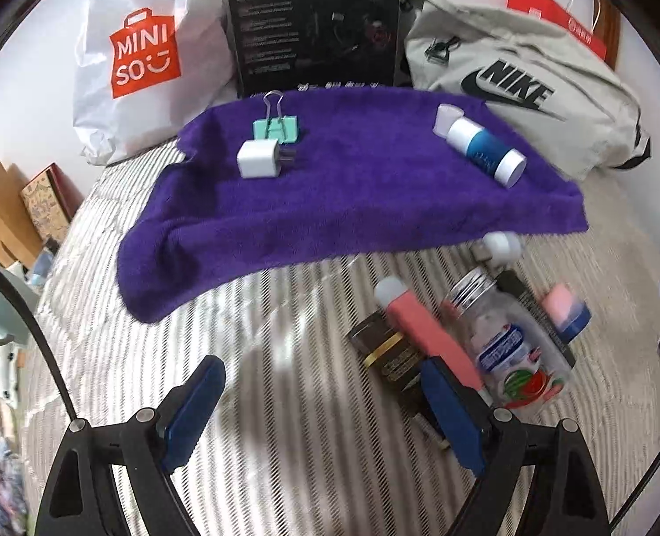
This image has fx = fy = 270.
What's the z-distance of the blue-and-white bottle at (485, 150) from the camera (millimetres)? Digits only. 195
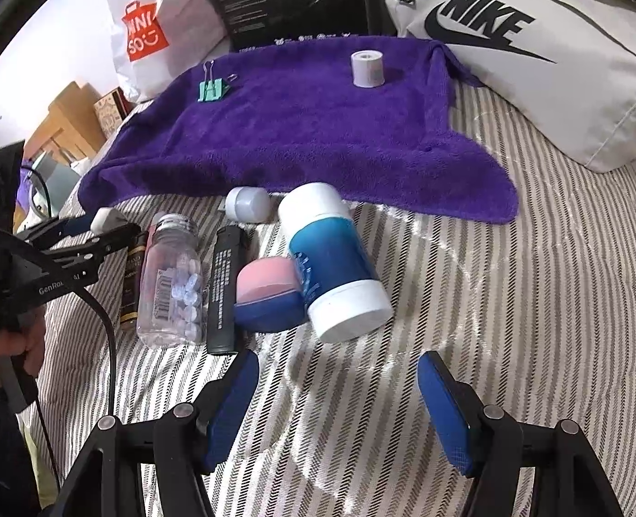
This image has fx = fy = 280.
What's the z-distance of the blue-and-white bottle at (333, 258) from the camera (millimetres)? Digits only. 120
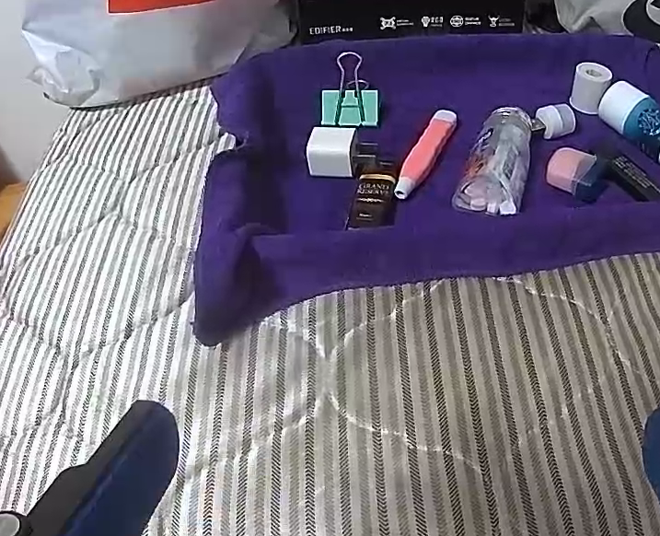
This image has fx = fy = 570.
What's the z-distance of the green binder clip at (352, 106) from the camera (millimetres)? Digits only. 394
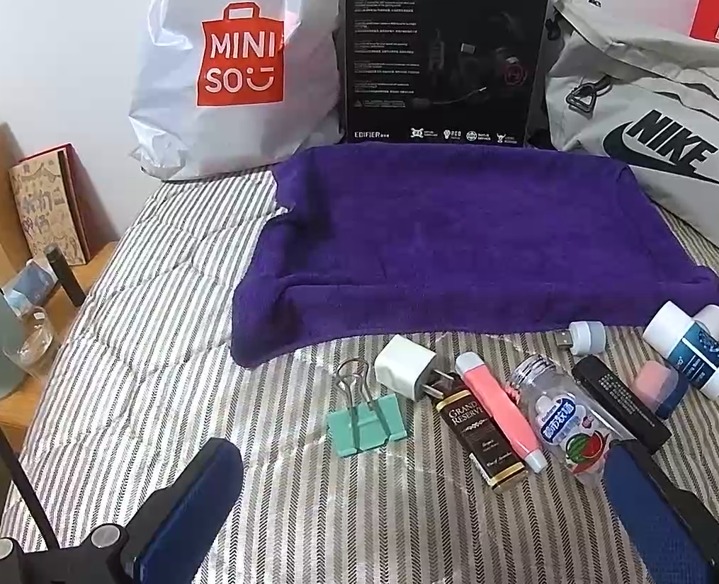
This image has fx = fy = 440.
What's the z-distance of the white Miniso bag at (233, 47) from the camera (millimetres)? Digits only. 348
